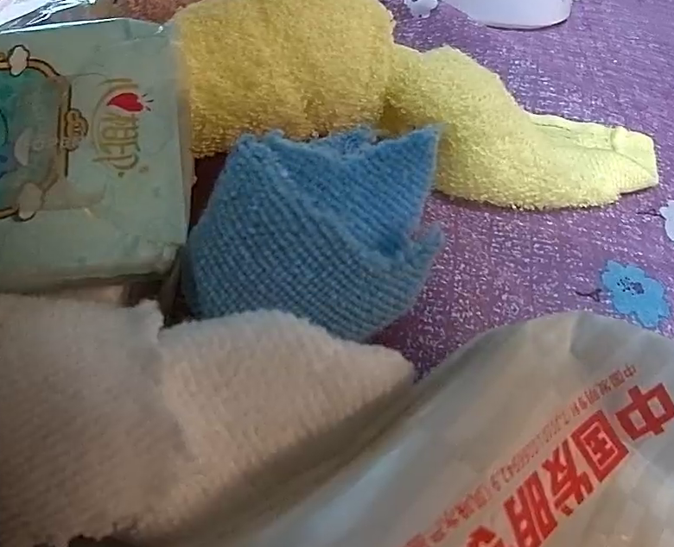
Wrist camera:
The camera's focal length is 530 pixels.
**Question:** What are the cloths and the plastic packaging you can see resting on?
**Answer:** A purple surface with flower patterns

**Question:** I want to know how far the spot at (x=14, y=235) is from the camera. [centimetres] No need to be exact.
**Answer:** Approximately 8 centimetres.

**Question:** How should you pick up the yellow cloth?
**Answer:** Pinch a raised fold of the soft fabric and lift it slowly so that it doesn't drag nearby items along.

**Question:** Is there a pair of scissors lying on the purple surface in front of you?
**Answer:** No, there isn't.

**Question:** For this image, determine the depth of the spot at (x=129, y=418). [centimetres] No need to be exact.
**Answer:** The spot at (x=129, y=418) sits about 7 centimetres away.

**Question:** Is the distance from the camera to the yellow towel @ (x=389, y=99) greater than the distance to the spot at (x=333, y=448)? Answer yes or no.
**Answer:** yes

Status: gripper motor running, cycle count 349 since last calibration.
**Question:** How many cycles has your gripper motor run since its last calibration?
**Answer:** 349 cycles

